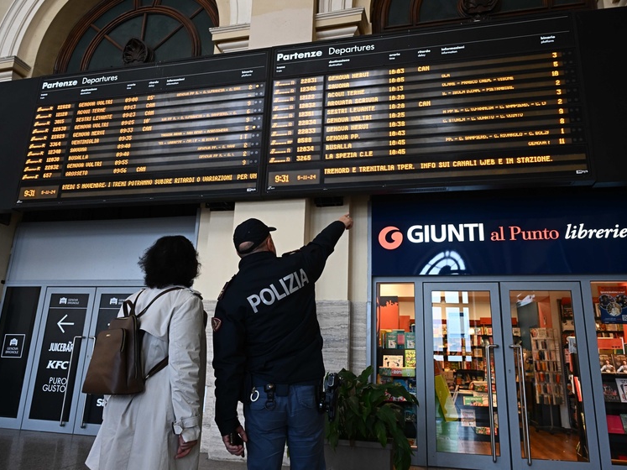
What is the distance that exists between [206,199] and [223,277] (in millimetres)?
824

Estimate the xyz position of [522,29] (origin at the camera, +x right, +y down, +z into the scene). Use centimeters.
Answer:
(195, -191, 418)

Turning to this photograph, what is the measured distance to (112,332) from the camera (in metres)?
1.95

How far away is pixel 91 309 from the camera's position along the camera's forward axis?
5544mm

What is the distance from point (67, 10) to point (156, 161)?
11.8 ft

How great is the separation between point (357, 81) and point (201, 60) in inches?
71.3

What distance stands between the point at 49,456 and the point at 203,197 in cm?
273

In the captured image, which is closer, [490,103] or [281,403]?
[281,403]

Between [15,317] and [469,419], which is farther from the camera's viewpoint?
[15,317]

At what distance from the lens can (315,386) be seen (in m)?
2.07

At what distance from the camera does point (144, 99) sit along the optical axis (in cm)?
509

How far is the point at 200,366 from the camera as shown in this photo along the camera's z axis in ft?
6.63

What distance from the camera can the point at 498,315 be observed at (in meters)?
4.20

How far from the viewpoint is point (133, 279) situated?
5456 mm

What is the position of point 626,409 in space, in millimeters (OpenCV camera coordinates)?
(2692, 1498, 3821)

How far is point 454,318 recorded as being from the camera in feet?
14.2

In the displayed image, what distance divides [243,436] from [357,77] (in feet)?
11.6

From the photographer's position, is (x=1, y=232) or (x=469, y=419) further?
(x=1, y=232)

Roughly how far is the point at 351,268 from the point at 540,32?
9.28 feet

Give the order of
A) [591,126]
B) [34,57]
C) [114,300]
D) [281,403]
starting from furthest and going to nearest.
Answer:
[34,57] → [114,300] → [591,126] → [281,403]

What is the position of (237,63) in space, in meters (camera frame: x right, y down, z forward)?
(-0.81, -1.84, 4.91)

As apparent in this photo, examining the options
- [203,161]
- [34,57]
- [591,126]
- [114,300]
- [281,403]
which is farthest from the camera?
[34,57]

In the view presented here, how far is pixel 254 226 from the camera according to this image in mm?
2248
